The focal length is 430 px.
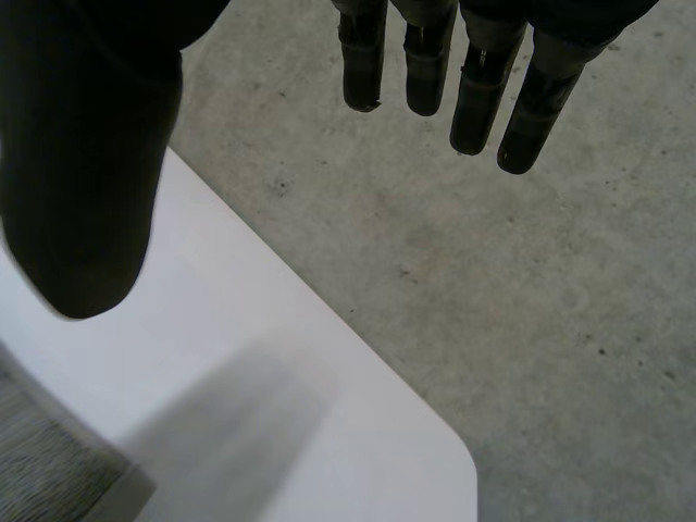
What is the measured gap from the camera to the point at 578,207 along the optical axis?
0.483 meters

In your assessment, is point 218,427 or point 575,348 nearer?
point 218,427

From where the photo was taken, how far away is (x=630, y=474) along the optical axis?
0.518 meters

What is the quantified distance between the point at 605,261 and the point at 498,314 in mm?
133

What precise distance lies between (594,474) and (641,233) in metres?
0.305

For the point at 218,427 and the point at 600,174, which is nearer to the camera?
the point at 218,427

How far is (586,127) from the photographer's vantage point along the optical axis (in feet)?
1.521

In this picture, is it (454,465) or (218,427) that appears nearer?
(218,427)

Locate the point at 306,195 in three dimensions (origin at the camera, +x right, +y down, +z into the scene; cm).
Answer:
(-5.1, -8.3, 57.3)

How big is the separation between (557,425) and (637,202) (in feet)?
0.933

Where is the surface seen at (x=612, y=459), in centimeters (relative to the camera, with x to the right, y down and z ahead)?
(33.0, 24.8, 52.1)

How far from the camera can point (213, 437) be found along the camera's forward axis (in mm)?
327

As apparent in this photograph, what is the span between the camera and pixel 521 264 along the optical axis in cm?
51.1

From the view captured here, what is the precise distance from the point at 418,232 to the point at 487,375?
20.5cm

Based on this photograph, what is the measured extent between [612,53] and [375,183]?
28.6 centimetres

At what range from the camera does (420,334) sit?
563mm

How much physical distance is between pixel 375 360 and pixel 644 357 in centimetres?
31.3

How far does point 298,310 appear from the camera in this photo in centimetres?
51.9

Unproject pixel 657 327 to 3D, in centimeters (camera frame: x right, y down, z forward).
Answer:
(35.5, 8.0, 48.1)

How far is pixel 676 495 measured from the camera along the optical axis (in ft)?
1.661

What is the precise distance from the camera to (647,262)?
0.472 metres
